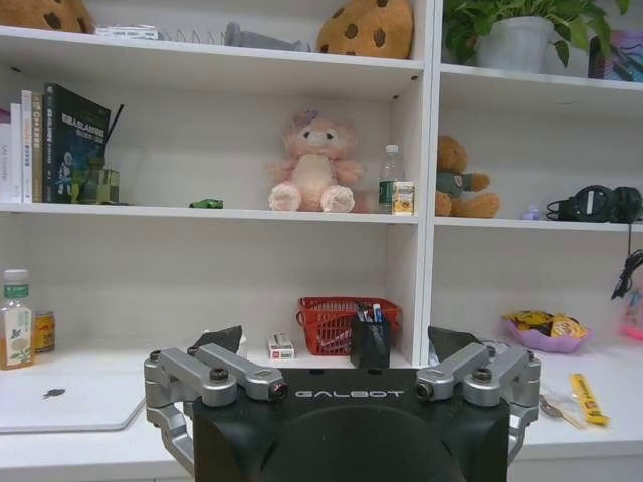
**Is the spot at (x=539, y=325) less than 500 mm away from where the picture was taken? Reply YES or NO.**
NO.

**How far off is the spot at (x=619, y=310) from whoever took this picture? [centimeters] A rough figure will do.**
124 cm.

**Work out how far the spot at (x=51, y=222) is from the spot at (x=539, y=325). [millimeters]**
1338 mm.

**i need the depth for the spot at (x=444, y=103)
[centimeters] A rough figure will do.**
110 cm.

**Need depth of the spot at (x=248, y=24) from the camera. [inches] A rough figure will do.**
41 in.

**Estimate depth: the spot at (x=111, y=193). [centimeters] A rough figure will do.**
92 cm.

